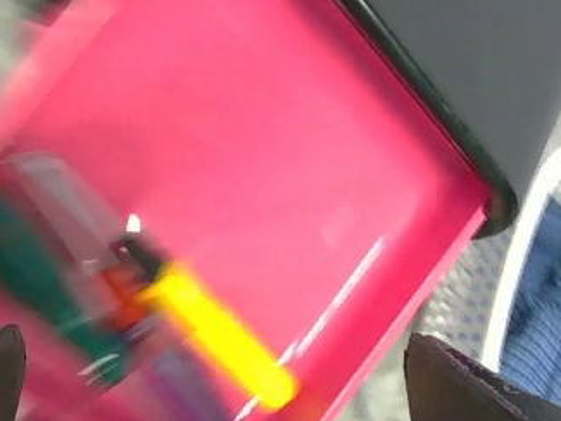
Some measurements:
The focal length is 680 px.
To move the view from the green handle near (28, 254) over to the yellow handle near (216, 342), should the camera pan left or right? right
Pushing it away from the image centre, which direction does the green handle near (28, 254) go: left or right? left
